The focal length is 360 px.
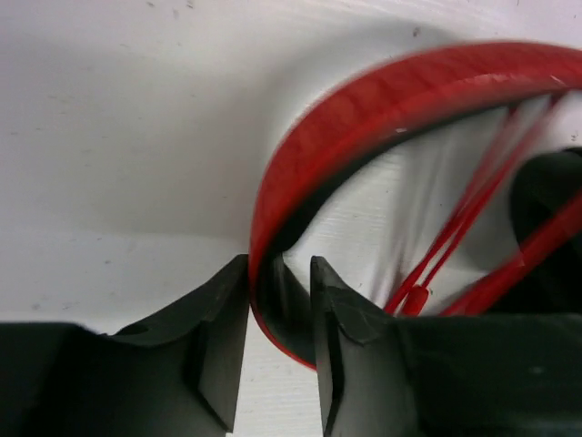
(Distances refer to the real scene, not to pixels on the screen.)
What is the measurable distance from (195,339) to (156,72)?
0.099 meters

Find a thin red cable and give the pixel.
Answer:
(464, 218)

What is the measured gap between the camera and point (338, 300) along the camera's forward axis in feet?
0.303

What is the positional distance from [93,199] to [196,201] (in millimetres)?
40

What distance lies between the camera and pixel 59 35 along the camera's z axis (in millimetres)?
118

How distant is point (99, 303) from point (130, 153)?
7.1cm

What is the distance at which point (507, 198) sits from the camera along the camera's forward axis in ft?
0.594

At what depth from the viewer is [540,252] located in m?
0.183

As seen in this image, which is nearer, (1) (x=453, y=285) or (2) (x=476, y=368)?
(2) (x=476, y=368)

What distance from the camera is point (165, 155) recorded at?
0.139 m

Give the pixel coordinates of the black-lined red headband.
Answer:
(364, 101)

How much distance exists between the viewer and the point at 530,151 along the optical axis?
6.76 inches

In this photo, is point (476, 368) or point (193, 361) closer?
point (476, 368)

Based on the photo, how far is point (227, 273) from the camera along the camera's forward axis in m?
0.120

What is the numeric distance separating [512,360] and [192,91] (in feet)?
0.429

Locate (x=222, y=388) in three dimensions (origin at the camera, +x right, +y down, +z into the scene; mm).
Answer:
(-19, 46, 96)

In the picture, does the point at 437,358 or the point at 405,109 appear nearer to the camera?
the point at 437,358

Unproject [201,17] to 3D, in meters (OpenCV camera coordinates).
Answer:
(-0.031, -0.071, 0.123)

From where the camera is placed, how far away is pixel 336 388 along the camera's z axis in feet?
0.227
